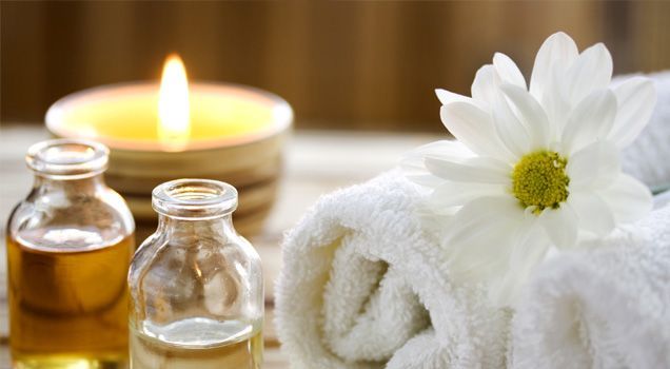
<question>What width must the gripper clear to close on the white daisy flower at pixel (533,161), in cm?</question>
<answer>7.5 cm</answer>
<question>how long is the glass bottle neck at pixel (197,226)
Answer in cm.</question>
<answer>2.3 cm</answer>
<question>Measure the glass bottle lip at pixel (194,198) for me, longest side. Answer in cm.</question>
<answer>2.5 cm</answer>
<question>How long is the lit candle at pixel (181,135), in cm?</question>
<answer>9.3 cm</answer>
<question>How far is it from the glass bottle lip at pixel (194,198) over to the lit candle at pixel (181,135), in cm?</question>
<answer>14.9 cm</answer>
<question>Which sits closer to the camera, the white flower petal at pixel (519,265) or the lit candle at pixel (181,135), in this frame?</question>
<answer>The white flower petal</answer>
